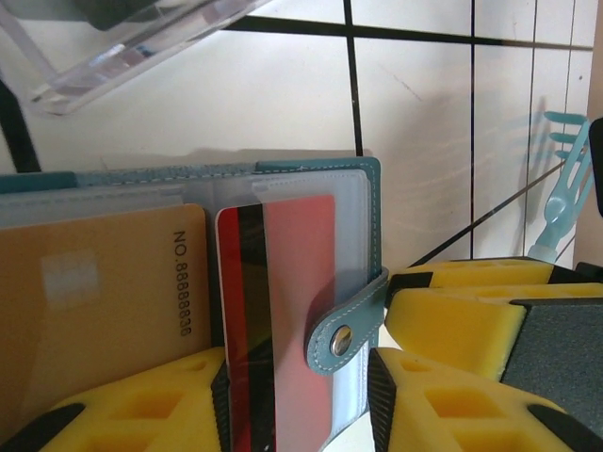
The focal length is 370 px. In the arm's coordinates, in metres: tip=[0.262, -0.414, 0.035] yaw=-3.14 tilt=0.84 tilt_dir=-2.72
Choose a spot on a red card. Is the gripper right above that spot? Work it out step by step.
Red card: pixel (284, 312)
Spot straight below the gripper: (279, 351)
Gap right in the image ~ 0.003 m
Gap up in the image ~ 0.010 m
Image right, in the arm's axes = (cos(yaw), sin(yaw)) = (cos(-3.14), sin(-3.14)) = (-1.000, -0.002)
Image up, in the arm's axes = (-sin(yaw), cos(yaw)) = (0.002, -1.000)
Move = gap right * image right + gap up * image up = 0.003 * (-1.000, -0.002) + 0.010 * (0.002, -1.000) = (-0.003, -0.010) m
Goal = tip + move = (0.262, -0.414) + (-0.003, -0.010) = (0.259, -0.424) m
Distance to move = sqrt((-0.003)**2 + (-0.010)**2) = 0.010 m
Lined up (within 0.02 m)? 0.010 < 0.02, so yes
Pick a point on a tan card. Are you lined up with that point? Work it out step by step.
Tan card: pixel (95, 301)
Spot straight below the gripper: (279, 351)
Gap right in the image ~ -0.042 m
Gap up in the image ~ 0.023 m
Image right, in the arm's axes = (cos(yaw), sin(yaw)) = (cos(-3.14), sin(-3.14)) = (-1.000, -0.002)
Image up, in the arm's axes = (-sin(yaw), cos(yaw)) = (0.002, -1.000)
Move = gap right * image right + gap up * image up = -0.042 * (-1.000, -0.002) + 0.023 * (0.002, -1.000) = (0.042, -0.023) m
Goal = tip + move = (0.262, -0.414) + (0.042, -0.023) = (0.304, -0.437) m
Distance to move = sqrt(0.042**2 + (-0.023)**2) = 0.048 m
Lined up (within 0.02 m)? 0.048 >= 0.02, so no
